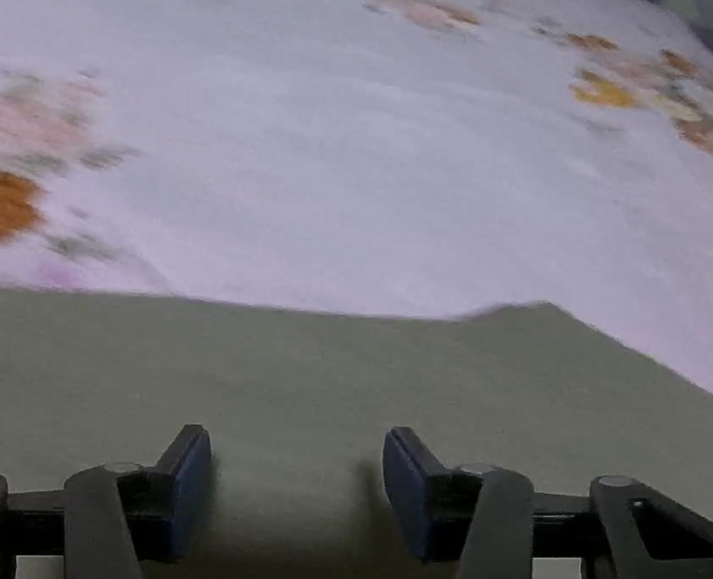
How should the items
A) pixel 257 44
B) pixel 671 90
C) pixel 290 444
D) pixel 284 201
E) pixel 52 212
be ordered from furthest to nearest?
pixel 671 90
pixel 257 44
pixel 284 201
pixel 52 212
pixel 290 444

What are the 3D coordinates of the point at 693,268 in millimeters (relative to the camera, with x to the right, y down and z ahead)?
(237, -14, 402)

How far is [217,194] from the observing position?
1.063 ft

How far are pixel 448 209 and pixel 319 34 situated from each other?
23.2cm

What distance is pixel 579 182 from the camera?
43.4 centimetres

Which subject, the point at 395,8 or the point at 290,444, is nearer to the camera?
the point at 290,444

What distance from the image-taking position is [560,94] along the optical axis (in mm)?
552

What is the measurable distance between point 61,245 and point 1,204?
0.048 m

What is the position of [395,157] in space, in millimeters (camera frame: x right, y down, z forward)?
(25, -82, 391)

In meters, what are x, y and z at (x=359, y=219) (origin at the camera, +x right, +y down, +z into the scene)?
(0.002, -0.037, 0.337)

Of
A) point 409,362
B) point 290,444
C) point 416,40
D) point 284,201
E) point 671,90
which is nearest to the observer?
point 290,444

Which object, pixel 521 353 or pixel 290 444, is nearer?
pixel 290 444

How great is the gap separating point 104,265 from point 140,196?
0.054 metres

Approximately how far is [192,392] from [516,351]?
0.140 m

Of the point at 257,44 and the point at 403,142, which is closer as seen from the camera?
the point at 403,142

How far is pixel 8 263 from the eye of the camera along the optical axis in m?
0.254

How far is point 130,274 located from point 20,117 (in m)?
0.152

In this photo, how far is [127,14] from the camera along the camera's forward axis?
459mm

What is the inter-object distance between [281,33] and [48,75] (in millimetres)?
198

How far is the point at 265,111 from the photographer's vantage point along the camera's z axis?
393 millimetres

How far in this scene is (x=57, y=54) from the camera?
1.288 feet

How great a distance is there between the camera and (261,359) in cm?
23.5

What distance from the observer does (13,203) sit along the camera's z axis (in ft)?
0.933
